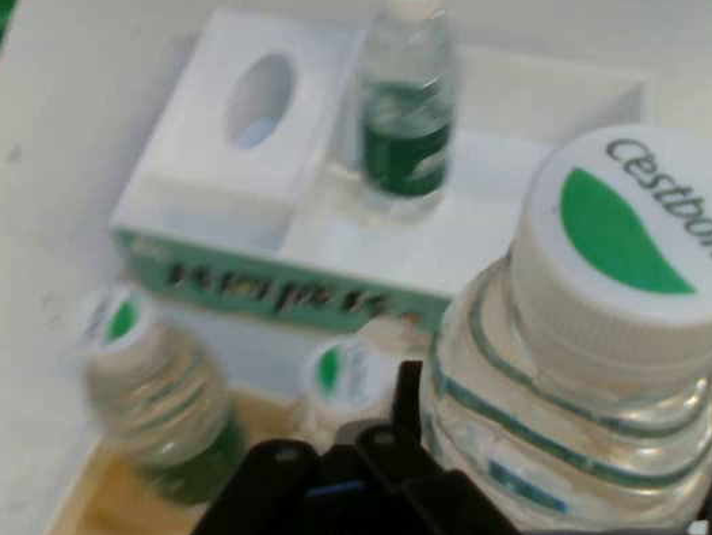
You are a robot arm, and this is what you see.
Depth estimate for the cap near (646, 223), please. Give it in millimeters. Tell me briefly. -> I'd say 114 millimetres.
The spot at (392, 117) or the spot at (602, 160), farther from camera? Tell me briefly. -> The spot at (392, 117) is the more distant one.
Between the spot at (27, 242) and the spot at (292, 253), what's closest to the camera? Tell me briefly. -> Looks like the spot at (292, 253).
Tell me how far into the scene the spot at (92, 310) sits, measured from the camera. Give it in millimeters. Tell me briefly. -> It's about 323 millimetres away.
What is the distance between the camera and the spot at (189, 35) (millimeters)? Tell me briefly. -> The spot at (189, 35) sits about 688 millimetres away.
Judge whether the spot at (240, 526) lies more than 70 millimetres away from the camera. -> yes
